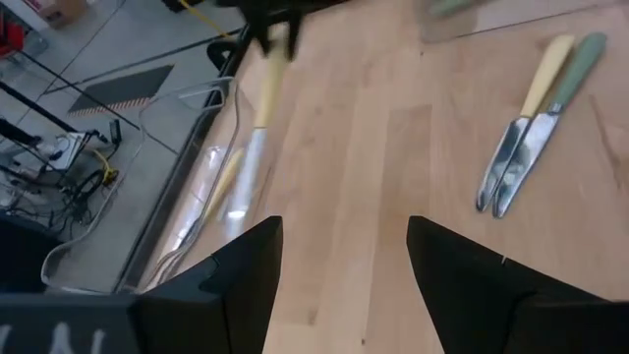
1. The green-handled knife @ x=580, y=61 - right of the hand or not?
(A) Yes (B) No
A
2. What's the z-distance of the green-handled knife @ x=580, y=61 from the camera?
(A) 31.1 cm (B) 16.6 cm (C) 58.2 cm
A
3. In the hand cam, gripper up or down to aim squarely at the yellow-handled knife @ x=543, y=73?
(A) down (B) up
B
4. Is the yellow-handled knife @ x=543, y=73 rightward of where the gripper currently is?
(A) No (B) Yes
B
5. How far is the yellow-handled knife @ x=543, y=73 beyond where the jaws currently end, along the gripper axis?
(A) 13.4 cm (B) 24.5 cm
B
